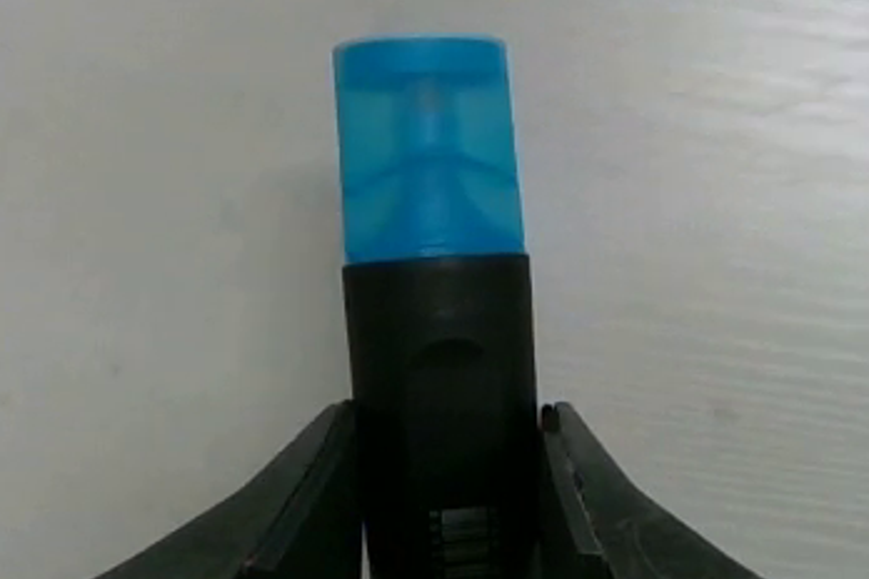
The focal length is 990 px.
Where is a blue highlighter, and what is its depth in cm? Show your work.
Position in the image: (438, 260)
Edge pixels: (357, 409), (534, 396)
Apparent size = sqrt((534 - 357)**2 + (409 - 396)**2) = 177 px
True size ~ 2.4 cm
Depth = focal length * true size / apparent size = 990 * 2.4 / 177 = 13.4 cm
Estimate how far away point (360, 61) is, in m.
0.134
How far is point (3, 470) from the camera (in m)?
0.204
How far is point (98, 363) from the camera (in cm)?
20.1
